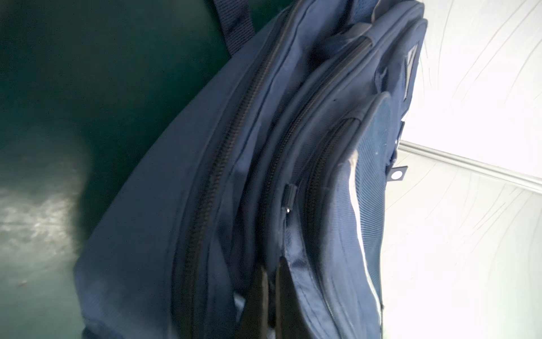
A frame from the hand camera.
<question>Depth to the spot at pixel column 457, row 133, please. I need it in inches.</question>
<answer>About 24.7in.</answer>
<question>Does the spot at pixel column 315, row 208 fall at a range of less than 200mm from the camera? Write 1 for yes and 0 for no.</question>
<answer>1</answer>
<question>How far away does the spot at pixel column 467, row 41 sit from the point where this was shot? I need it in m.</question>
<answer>About 0.425m.</answer>
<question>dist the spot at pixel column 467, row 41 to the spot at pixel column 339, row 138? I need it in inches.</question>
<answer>About 22.7in.</answer>
